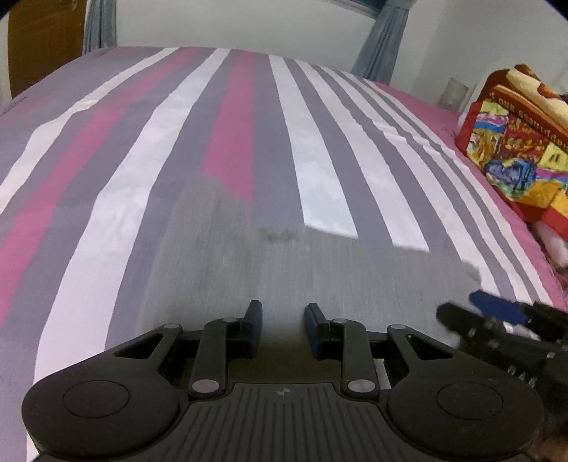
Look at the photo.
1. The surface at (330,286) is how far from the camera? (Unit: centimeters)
It's about 19.2 centimeters away.
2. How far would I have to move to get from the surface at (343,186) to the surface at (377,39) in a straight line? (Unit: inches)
About 66.8 inches apart.
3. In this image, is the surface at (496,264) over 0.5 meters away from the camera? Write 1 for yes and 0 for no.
0
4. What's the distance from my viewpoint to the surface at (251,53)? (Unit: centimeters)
The surface at (251,53) sits about 78.1 centimeters away.
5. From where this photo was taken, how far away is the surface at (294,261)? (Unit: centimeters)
About 20.1 centimeters from the camera.
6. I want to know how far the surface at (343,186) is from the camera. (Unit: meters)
The camera is 0.305 meters from the surface at (343,186).
